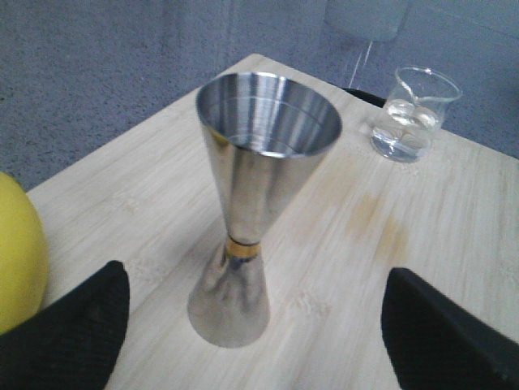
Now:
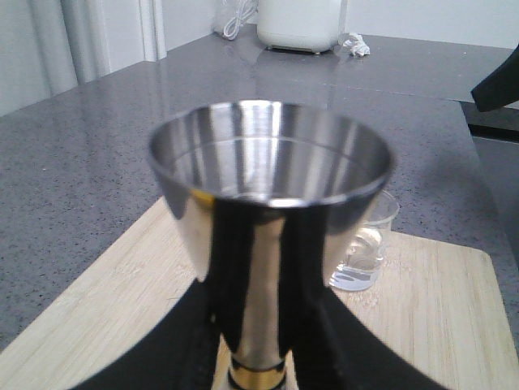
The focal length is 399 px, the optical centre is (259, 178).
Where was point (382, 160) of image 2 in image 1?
on the gripper
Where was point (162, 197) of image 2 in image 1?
[243, 61]
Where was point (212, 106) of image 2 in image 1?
moved
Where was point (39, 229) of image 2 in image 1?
[138, 65]
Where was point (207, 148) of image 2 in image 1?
moved
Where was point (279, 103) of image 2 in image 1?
moved
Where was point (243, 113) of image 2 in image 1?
moved
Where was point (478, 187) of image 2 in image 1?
out of view
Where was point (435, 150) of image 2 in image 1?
[499, 80]
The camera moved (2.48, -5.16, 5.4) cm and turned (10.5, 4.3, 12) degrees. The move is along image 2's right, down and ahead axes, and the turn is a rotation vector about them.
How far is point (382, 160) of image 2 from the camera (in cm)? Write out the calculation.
Match in image 1: it moves with the camera, so can't triangulate
Depth ≈ 7.8 cm
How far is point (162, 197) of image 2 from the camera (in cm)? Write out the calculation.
Match in image 1: (243, 61)
Lens distortion: small
With the camera's turn undone = (243, 61) rotated by (-10.5, -4.3, -12) degrees = (198, 145)
Disparity in y = 145 − 197 = -52 px
Pixels from centre = 145 − 178 = -33 px
Depth = (focal length × move down − pixels from centre × move ahead) ÷ disparity = (399 × (-5.16) − (-33) × 5.4) ÷ (-52) = (-2058.84 − (-178.2)) ÷ (-52) = -1880.64 ÷ (-52) = 36.2 cm
